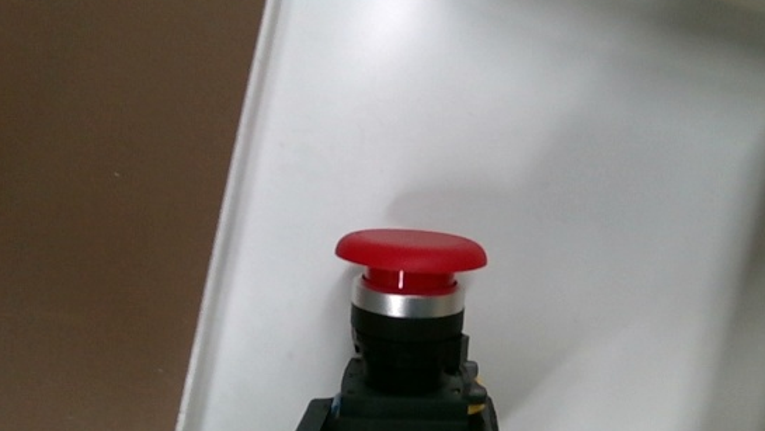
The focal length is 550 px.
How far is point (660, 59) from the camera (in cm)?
17.0
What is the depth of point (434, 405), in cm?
13.2
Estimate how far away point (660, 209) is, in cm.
17.5
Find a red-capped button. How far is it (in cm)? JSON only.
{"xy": [409, 261], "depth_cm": 13.0}
